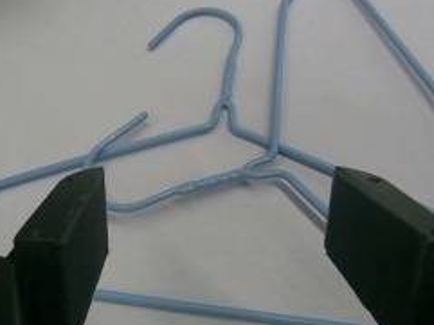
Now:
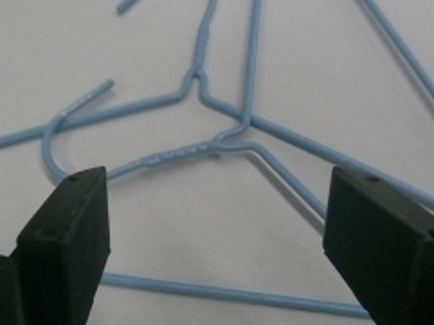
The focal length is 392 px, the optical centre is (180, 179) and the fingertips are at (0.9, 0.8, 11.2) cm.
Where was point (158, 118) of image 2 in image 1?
[190, 148]
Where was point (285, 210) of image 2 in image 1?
[314, 235]
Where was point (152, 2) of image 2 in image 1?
[181, 38]
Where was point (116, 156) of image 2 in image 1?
[151, 184]
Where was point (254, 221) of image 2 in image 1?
[284, 245]
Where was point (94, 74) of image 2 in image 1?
[129, 108]
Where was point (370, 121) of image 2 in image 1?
[394, 147]
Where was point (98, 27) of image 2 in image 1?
[131, 63]
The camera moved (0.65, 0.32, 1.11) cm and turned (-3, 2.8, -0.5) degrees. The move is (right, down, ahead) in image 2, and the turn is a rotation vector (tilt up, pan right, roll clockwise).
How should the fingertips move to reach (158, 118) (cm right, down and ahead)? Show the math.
Same point in image 1: (190, 148)
Lens distortion: small
Without the rotation = (190, 148) rotated by (3, -2.8, 0.5) degrees = (171, 127)
Shift in x = 171 - 158 = 13 px
Pixels from centre = 171 - 180 = -9 px
Depth = (focal length · move right - pixels from centre · move ahead) / shift = (392 · 0.65 - (-9) · 1.11) / 13 = (254.8 - (-9.99)) / 13 = 264.79 / 13 = 20.4 cm
Right of the camera = (x - centre x) · depth / focal length = (158 - 180) · 20.4 / 392 = -1.1 cm
Down from the camera = (y - centre y) · depth / focal length = (118 - 179) · 20.4 / 392 = -3.2 cm
Offset = (right, down, depth) - fingertips = (-1.1, -3.2, 20.4) - (0.9, 0.8, 11.2) = (-2.0, -4.0, 9.2) cm
Between the fingers? no
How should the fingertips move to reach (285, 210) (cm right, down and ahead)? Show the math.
Same point in image 1: (314, 235)
Lens distortion: small
Without the rotation = (314, 235) rotated by (3, -2.8, 0.5) degrees = (292, 215)
Shift in x = 292 - 285 = 7 px, too small to triangulate
Depth ≈ 17.9 cm
Right of the camera = (x - centre x) · depth / focal length = (285 - 180) · 17.9 / 392 = 4.8 cm
Down from the camera = (y - centre y) · depth / focal length = (210 - 179) · 17.9 / 392 = 1.4 cm
Offset = (right, down, depth) - fingertips = (4.8, 1.4, 17.9) - (0.9, 0.8, 11.2) = (3.9, 0.6, 6.7) cm
Between the fingers? no
